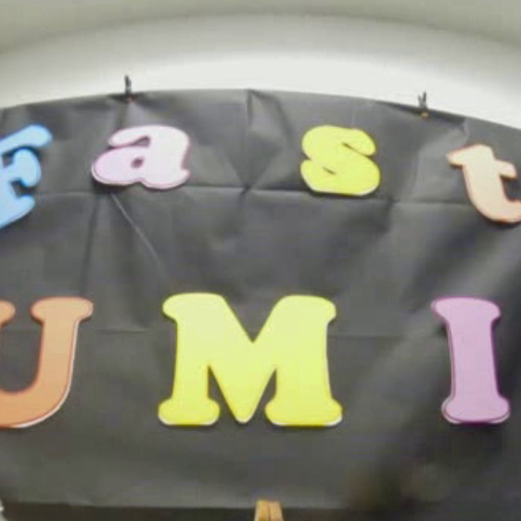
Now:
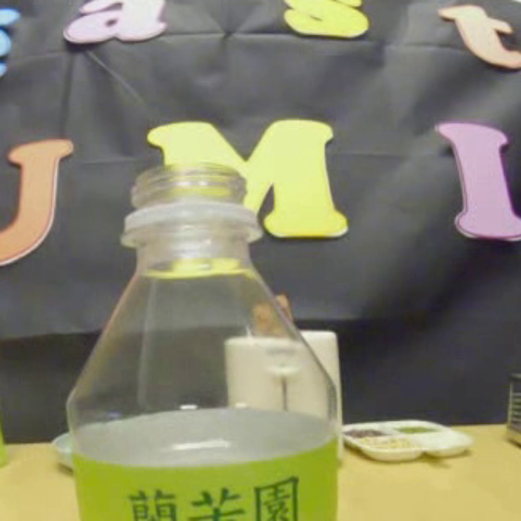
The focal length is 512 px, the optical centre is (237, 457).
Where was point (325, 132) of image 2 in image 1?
[329, 310]
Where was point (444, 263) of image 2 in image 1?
[428, 449]
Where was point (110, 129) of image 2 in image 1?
[128, 291]
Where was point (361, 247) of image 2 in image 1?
[352, 437]
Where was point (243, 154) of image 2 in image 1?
[250, 334]
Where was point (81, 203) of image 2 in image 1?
[96, 373]
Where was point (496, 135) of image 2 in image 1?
[489, 309]
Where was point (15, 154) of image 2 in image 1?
[37, 308]
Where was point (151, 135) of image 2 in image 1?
[166, 305]
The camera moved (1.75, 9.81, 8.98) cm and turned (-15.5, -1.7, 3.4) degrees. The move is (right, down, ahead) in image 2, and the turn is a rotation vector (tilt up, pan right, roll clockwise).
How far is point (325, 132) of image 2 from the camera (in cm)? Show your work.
In image 1: (329, 310)
Lens distortion: too large to triangulate
Depth by eye ≈ 68.8 cm
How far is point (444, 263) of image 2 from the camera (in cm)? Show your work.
In image 1: (428, 449)
Lens distortion: too large to triangulate
Depth by eye ≈ 73.8 cm
